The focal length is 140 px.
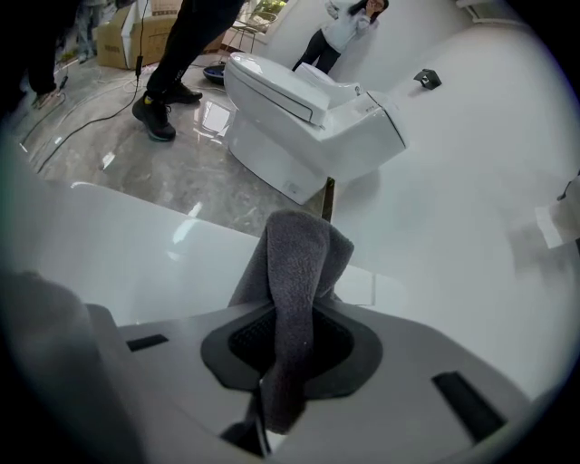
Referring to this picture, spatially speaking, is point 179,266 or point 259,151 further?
point 259,151

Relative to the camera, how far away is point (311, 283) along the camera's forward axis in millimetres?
92

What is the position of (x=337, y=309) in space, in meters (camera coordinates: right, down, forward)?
(0.028, 0.050, 0.078)

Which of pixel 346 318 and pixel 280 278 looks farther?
pixel 280 278

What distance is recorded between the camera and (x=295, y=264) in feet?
0.310

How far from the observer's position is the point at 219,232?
100 mm

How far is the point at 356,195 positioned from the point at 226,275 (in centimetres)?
74.8

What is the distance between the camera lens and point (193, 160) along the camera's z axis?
0.538 m

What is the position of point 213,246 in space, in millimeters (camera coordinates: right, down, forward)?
(-59, 12, 94)

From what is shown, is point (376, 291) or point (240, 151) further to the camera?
point (240, 151)

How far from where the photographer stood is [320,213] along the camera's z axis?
0.890 m

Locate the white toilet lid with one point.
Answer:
(277,88)

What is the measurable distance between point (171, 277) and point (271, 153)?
2.100 feet

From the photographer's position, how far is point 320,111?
0.363 metres

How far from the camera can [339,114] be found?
0.490 meters

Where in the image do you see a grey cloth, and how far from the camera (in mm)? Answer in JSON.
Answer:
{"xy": [298, 272], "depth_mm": 93}

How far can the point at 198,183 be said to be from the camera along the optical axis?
53.7 cm

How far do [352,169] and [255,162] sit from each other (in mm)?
466

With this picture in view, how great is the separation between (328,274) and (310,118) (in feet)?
1.642
